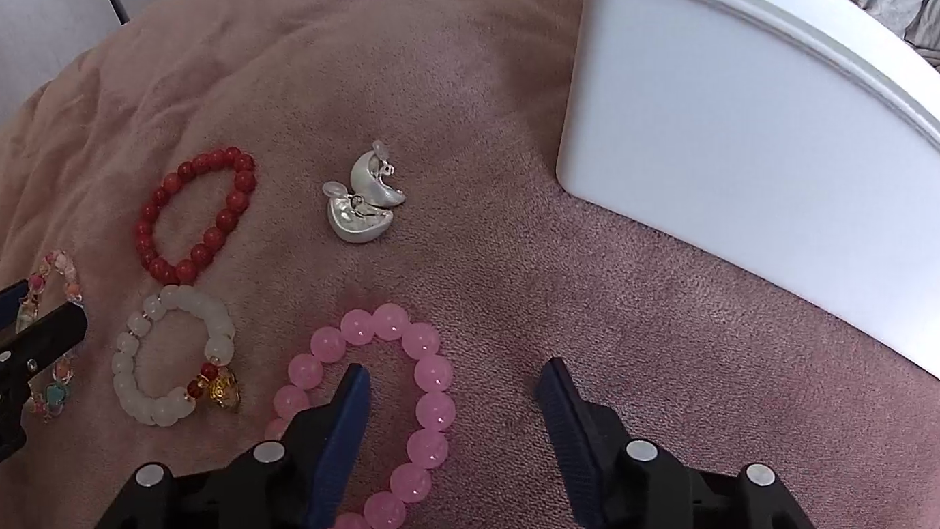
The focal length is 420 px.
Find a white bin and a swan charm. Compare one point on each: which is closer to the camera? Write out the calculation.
White bin: pixel (743, 111), depth ≈ 9.1 cm
Swan charm: pixel (372, 170), depth ≈ 16.2 cm
Compare the depths: 9.1 < 16.2
Answer: white bin
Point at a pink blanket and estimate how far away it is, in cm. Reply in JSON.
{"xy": [421, 25], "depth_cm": 21.1}
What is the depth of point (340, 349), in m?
0.132
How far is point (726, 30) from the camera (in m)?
0.075
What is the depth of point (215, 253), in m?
0.156
